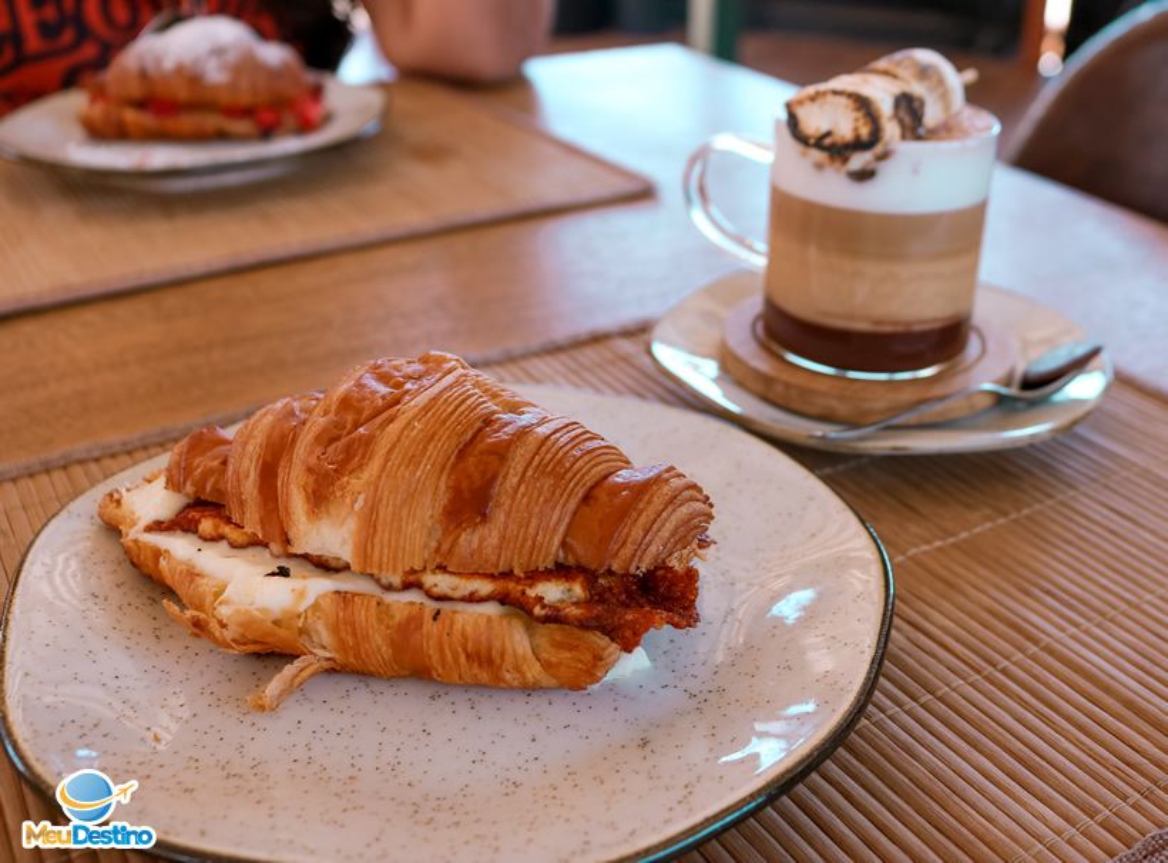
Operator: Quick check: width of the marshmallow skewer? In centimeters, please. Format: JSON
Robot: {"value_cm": 2.8}
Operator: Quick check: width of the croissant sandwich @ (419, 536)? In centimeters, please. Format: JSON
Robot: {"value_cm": 8.5}
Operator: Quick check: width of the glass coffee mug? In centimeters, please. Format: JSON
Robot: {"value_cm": 9.2}
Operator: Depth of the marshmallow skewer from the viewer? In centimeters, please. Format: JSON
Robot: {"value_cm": 56.9}
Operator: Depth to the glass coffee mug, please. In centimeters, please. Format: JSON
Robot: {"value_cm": 59.6}
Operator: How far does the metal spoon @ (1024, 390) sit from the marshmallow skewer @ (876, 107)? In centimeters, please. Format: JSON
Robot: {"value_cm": 11.7}
